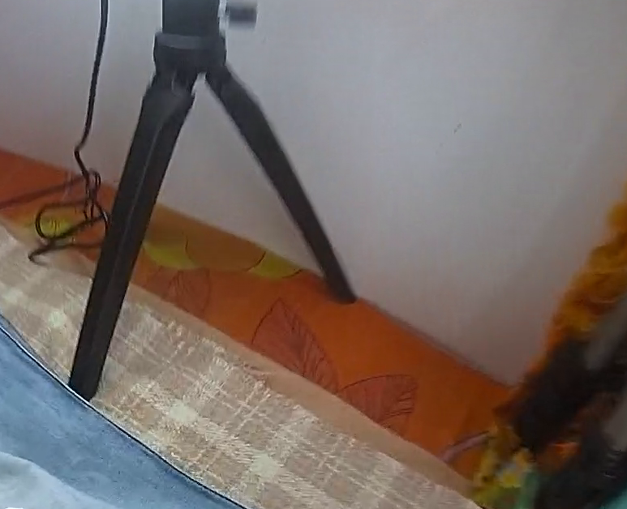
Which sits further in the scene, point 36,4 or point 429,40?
point 36,4

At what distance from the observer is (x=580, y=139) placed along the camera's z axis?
182 millimetres

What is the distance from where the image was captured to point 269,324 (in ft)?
0.88

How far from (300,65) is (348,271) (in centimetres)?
11.5

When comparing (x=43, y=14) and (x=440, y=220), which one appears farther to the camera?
(x=43, y=14)

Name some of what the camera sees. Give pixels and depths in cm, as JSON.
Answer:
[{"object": "tripod", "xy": [160, 143], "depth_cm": 18.6}, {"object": "woven checked cover", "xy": [273, 460], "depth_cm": 20.0}]

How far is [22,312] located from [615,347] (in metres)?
0.29

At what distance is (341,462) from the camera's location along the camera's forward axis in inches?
8.04

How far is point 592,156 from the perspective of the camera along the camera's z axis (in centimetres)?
18.2

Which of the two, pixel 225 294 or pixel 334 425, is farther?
pixel 225 294

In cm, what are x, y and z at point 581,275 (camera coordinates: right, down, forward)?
(12.2, 0.2, 20.1)

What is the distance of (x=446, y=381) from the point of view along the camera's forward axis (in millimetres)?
257

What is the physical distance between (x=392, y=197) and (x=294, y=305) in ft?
0.28

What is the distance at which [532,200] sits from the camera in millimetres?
206

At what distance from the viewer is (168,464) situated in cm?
17.9

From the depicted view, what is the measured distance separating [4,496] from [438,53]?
24.7 cm

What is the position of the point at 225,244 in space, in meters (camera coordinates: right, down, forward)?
(-0.057, -0.007, 0.324)

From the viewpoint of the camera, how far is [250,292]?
289 millimetres
